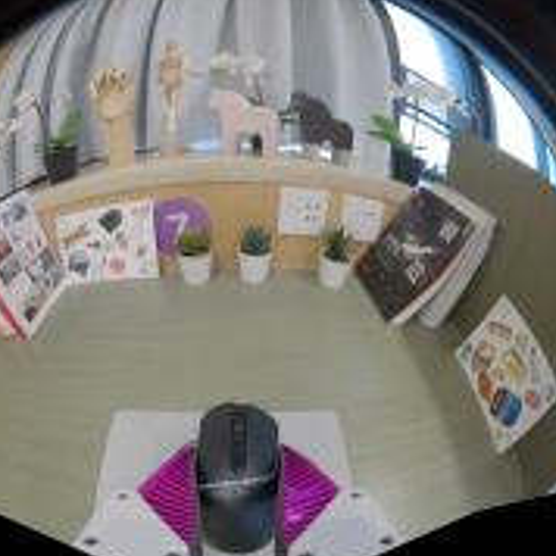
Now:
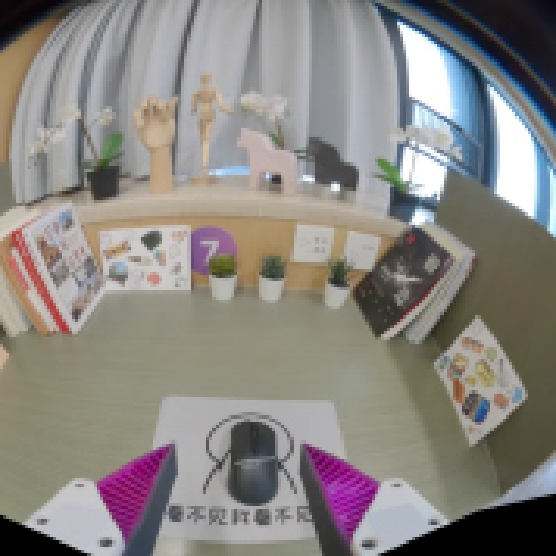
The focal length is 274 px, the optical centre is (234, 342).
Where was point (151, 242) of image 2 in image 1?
[110, 222]
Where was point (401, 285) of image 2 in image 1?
[413, 258]
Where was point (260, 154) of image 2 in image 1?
[235, 114]
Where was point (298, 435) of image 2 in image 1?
hidden
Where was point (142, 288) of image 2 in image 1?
[105, 278]
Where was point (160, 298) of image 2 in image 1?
[126, 287]
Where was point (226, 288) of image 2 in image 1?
[200, 270]
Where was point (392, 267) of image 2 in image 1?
[400, 236]
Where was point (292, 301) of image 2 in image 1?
[280, 281]
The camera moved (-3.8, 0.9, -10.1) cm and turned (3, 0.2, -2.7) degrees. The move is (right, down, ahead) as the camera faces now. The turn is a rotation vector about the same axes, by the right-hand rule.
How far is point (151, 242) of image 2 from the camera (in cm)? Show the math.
Same point in image 1: (110, 222)
Lens distortion: too large to triangulate
Depth ≈ 53.4 cm
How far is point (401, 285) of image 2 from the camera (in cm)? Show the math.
Same point in image 1: (413, 258)
Lens distortion: too large to triangulate
Depth ≈ 47.9 cm
